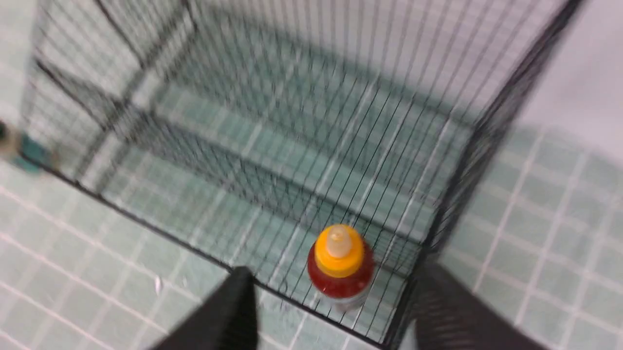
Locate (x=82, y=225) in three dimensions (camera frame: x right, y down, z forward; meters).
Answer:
(-0.262, 0.047, 0.489)

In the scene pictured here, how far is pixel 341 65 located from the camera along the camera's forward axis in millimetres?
517

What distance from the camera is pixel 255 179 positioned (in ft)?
1.604

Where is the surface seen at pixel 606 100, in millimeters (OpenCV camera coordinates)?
(258, -75, 400)

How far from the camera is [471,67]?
1.430ft

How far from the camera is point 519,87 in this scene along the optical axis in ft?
1.103

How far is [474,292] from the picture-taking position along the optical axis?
446mm

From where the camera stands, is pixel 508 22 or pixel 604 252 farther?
pixel 604 252

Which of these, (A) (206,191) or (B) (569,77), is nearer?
(B) (569,77)

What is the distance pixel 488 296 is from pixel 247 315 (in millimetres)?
395

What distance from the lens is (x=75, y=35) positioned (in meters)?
0.551

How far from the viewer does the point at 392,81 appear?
1.668ft

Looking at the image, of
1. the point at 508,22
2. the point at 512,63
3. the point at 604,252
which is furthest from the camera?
the point at 604,252

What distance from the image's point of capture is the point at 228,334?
0.089 m

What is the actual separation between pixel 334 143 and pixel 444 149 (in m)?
0.120

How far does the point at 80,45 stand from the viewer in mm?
547

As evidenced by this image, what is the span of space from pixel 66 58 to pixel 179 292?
32.2cm

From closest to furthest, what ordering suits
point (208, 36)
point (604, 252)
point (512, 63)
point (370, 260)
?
1. point (370, 260)
2. point (512, 63)
3. point (604, 252)
4. point (208, 36)

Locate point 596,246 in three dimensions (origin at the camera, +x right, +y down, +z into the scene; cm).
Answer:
(28.0, 6.4, 45.0)

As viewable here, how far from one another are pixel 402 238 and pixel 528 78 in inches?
8.01

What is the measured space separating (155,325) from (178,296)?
0.116ft

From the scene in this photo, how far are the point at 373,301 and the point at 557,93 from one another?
0.269 meters

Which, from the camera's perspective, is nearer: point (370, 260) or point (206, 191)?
point (370, 260)
